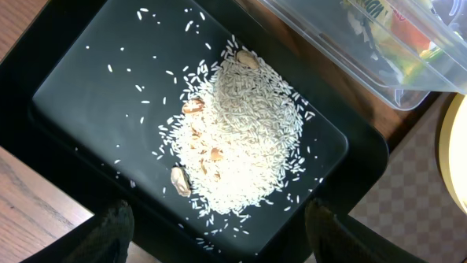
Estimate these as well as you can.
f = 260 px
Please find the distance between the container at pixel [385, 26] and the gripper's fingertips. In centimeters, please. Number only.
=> 16.1
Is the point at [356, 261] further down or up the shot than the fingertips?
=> down
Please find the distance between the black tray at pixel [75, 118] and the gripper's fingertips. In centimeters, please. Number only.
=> 17.9
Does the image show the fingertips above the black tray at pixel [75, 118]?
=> no
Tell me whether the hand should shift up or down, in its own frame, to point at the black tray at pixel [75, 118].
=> down
